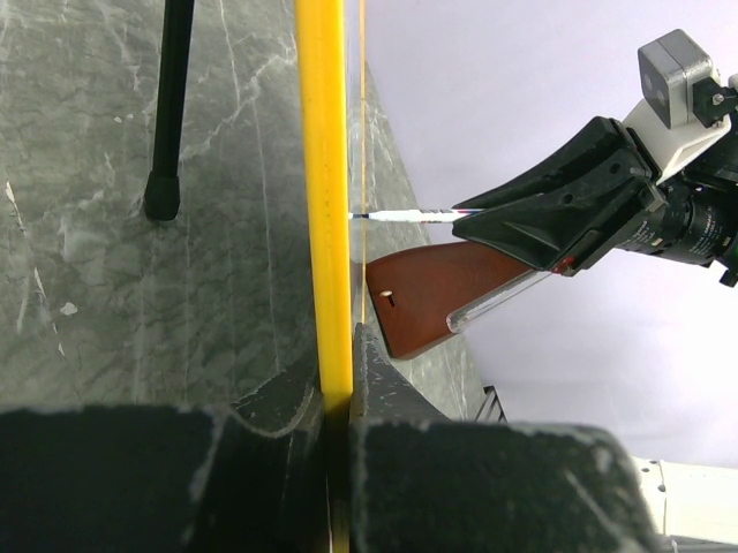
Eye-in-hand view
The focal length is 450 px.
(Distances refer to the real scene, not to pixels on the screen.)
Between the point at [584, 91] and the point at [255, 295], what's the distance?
Roughly 601 millimeters.

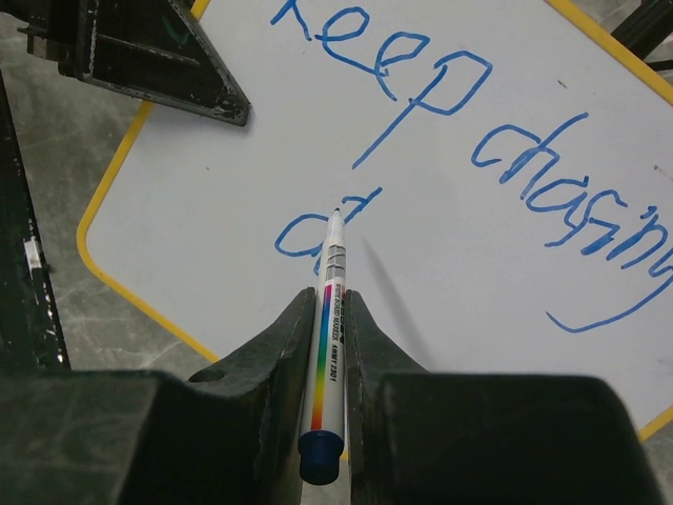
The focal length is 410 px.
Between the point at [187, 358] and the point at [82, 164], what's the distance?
Roughly 205 millimeters.

